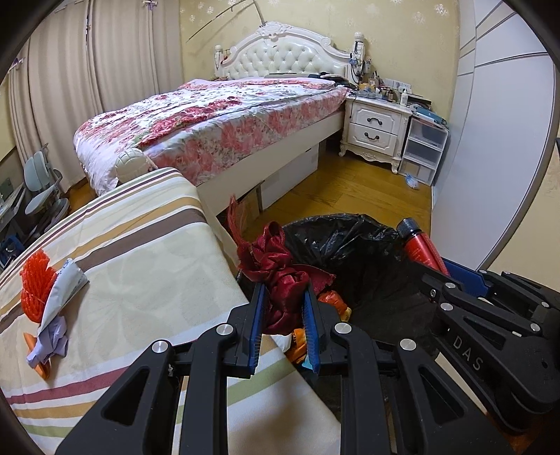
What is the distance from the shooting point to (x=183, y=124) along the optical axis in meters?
0.558

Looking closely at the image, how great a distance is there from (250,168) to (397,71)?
169.5cm

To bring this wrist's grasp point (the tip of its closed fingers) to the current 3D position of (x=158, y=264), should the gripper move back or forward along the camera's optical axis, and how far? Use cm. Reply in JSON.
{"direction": "forward", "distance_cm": 4.5}

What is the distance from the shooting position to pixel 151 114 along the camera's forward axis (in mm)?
744

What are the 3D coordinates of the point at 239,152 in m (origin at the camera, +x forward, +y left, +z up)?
(0.779, 0.168, 0.323)

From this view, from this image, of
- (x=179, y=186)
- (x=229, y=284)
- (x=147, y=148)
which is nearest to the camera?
(x=229, y=284)

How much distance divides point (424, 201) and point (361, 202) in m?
0.532

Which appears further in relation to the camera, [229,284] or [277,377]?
[229,284]

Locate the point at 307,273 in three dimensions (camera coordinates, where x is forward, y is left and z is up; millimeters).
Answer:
(115, -13, -21)

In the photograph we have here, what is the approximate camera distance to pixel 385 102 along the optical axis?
1.329 metres

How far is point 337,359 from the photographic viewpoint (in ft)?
0.211

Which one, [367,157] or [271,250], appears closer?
[271,250]

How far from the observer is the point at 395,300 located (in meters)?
0.288

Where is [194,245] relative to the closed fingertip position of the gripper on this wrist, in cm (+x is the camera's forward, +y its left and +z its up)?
(6.3, 8.5, 2.5)

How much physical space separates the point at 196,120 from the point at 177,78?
2707mm

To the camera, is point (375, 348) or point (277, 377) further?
point (277, 377)

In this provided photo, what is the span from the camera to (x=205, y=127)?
599 mm

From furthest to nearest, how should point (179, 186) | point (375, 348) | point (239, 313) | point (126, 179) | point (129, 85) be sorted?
point (129, 85)
point (126, 179)
point (179, 186)
point (239, 313)
point (375, 348)

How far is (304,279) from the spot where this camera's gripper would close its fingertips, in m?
0.025

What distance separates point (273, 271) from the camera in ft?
0.384

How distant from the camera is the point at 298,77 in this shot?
1.479 meters

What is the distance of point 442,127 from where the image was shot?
1.103 meters

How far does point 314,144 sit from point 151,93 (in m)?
2.404

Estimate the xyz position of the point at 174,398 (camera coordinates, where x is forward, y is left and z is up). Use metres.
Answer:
(0.050, 0.037, -0.056)

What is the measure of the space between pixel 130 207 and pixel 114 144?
490mm

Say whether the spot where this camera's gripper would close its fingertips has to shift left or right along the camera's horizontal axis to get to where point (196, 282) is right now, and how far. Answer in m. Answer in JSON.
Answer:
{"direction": "left", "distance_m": 0.071}

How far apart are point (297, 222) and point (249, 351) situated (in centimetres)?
25.7
